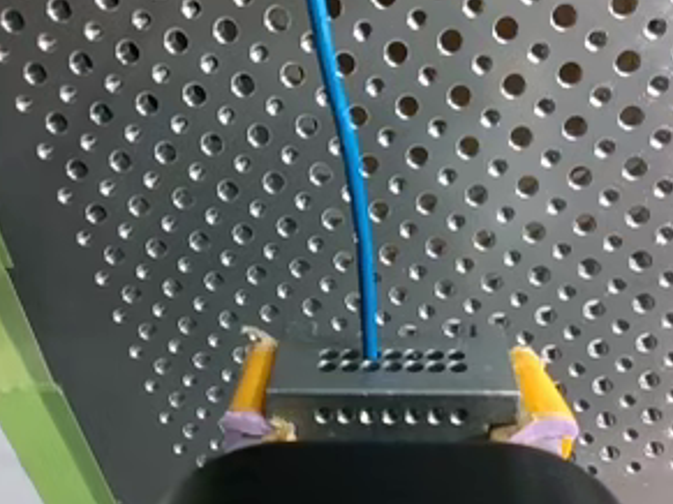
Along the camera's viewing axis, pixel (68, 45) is 28 cm out.
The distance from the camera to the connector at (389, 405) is 11 cm.
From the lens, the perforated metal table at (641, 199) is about 26 cm away.
